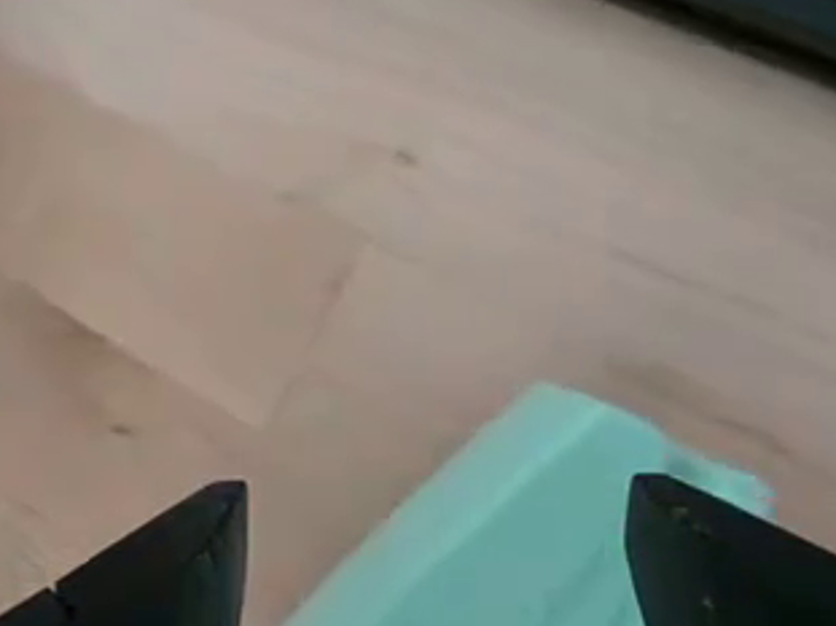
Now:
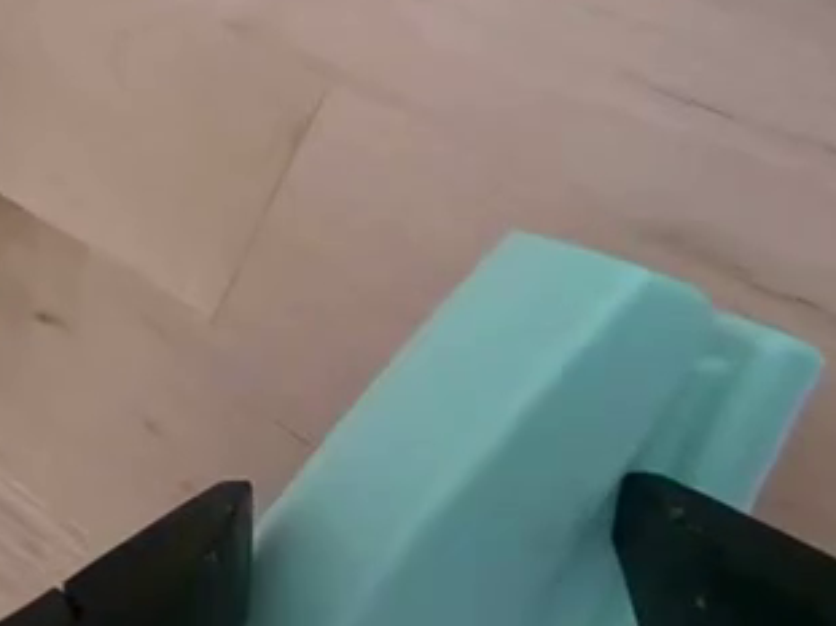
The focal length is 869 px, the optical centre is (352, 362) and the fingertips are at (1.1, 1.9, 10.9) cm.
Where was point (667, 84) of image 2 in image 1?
[635, 251]
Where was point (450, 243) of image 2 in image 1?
[468, 379]
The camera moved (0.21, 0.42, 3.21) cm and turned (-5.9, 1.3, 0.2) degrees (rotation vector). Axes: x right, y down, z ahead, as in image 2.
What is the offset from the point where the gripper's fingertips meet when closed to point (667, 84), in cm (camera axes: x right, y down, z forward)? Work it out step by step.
Match in image 1: (635, 251)
Lens distortion: small
Corrected for the turn = (635, 251) rotated by (5.9, -1.3, -0.2) degrees = (618, 159)
Shift in y = 159 - 84 = 75 px
Pixels from centre = 159 - 362 = -203 px
Depth = (focal length × move down - pixels from centre × move ahead) / shift = (869 × 0.42 - (-203) × 3.21) / 75 = (364.98 - (-651.63)) / 75 = 1016.61 / 75 = 13.6 cm
Right of the camera = (x - centre x) × depth / focal length = (667 - 352) × 13.6 / 869 = 4.9 cm
Down from the camera = (y - centre y) × depth / focal length = (84 - 362) × 13.6 / 869 = -4.4 cm
From the fingertips = (right, down, depth) - fingertips = (4.9, -4.4, 13.6) - (1.1, 1.9, 10.9) = (3.8, -6.3, 2.7) cm
Between the fingers? no
